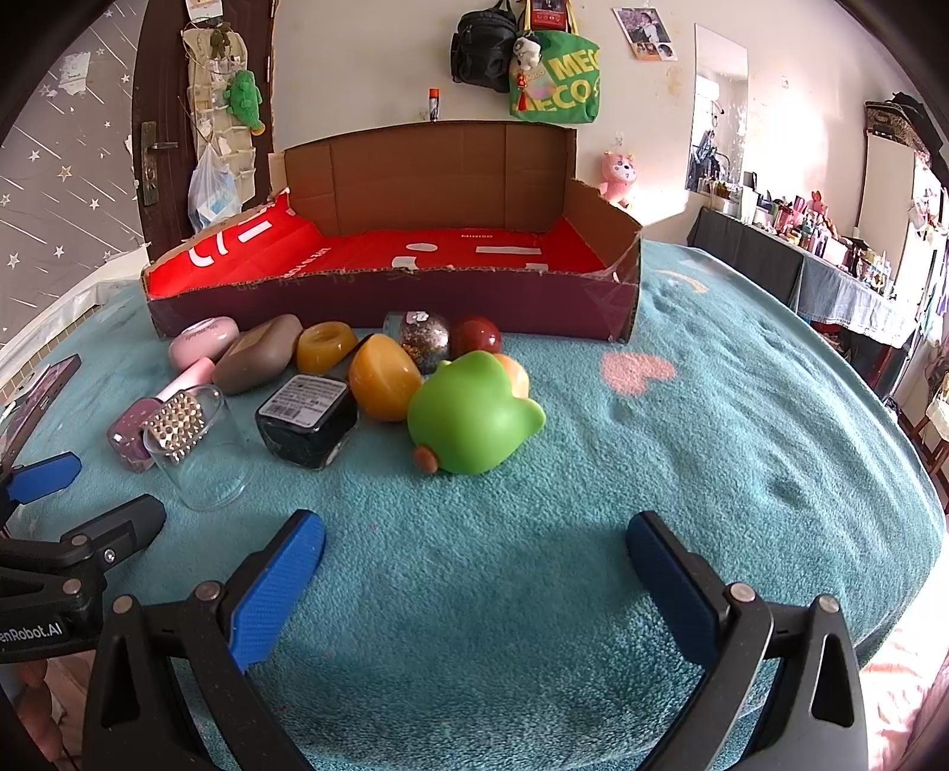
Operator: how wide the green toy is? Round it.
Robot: 5 centimetres.
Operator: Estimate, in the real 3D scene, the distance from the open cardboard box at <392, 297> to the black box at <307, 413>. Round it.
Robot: 9 centimetres.
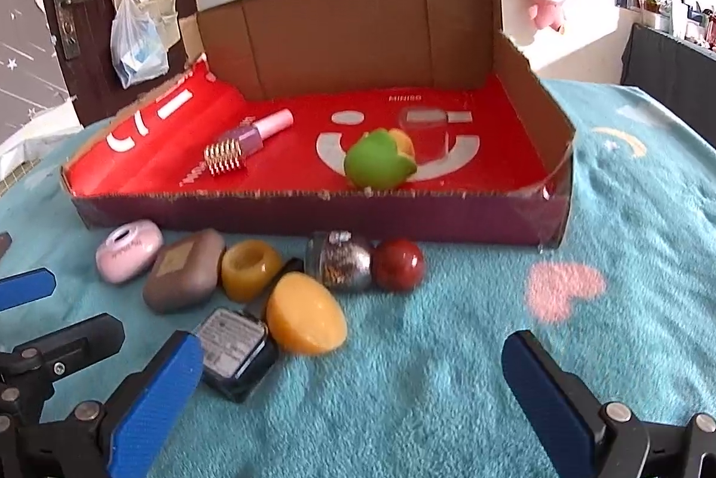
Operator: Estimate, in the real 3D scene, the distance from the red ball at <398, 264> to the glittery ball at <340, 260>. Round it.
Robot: 3 centimetres.
